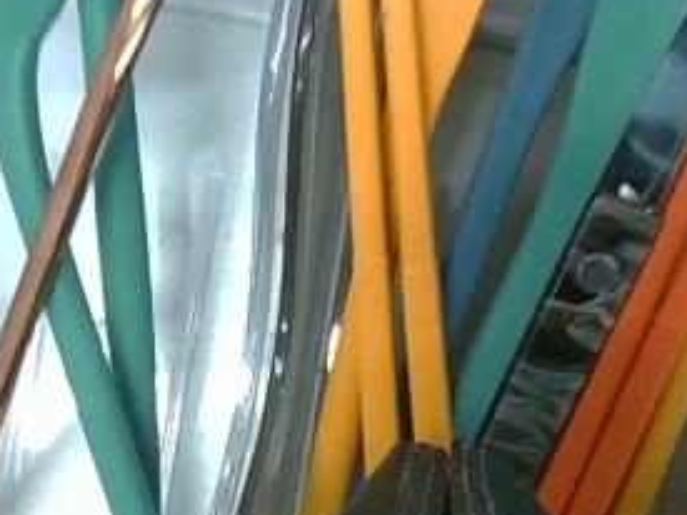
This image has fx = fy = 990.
is the camera less than 0.17m away from point column 410, row 238
(Y/N) -> Y
I'd like the distance from the camera to point column 395, row 251. (in m) -> ~0.138m
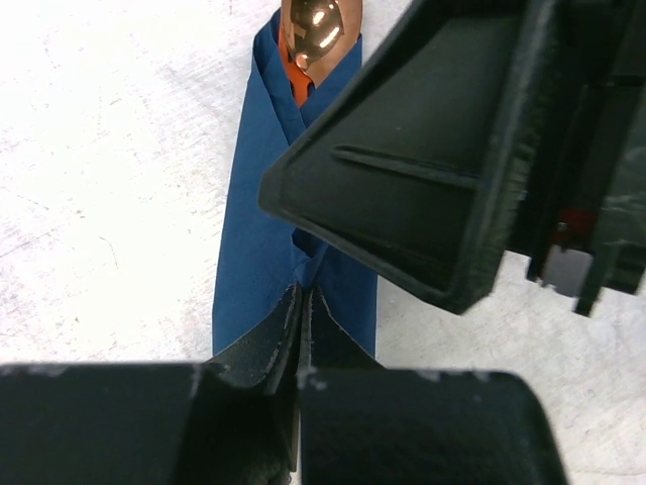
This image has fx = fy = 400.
is the camera less than 0.1m away from point column 189, row 147
(Y/N) -> N
I'd like the distance from the camera to point column 182, row 211. (in m) -> ~0.204m
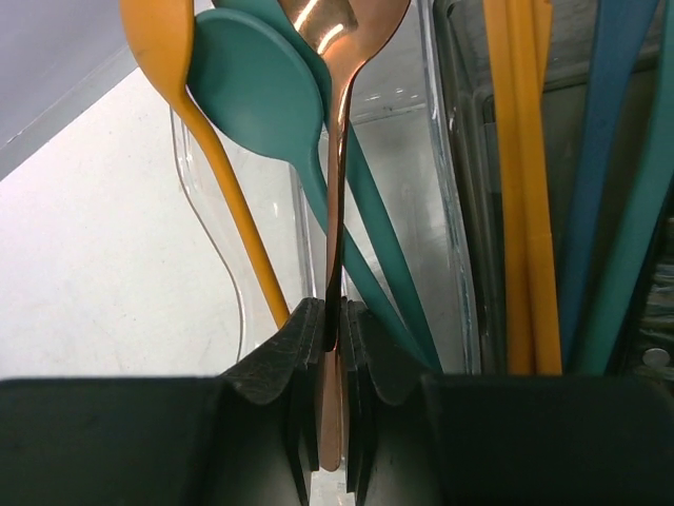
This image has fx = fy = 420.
is the camera less than 0.3m away from point column 106, row 146
(Y/N) -> Y
I'd like the distance from the camera to point column 498, row 82. (in m) -> ~0.092m
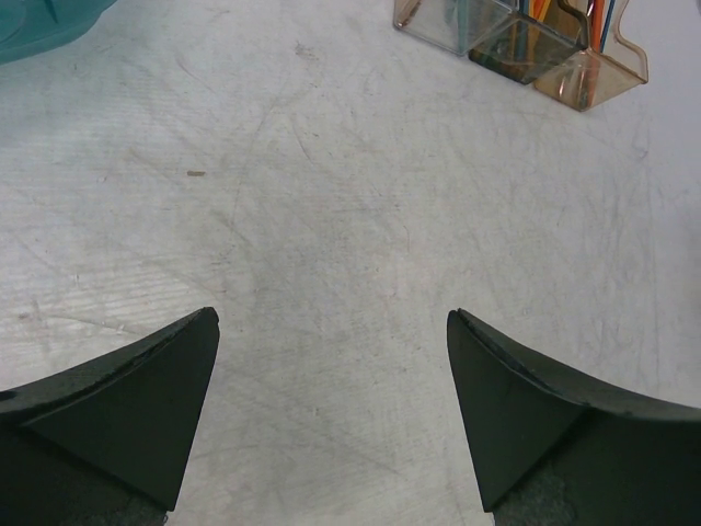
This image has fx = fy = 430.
is the camera less than 0.2m away from point column 305, row 114
(Y/N) -> N
I'd like the distance from the camera to point column 537, row 335. (in m) -> ~0.368m
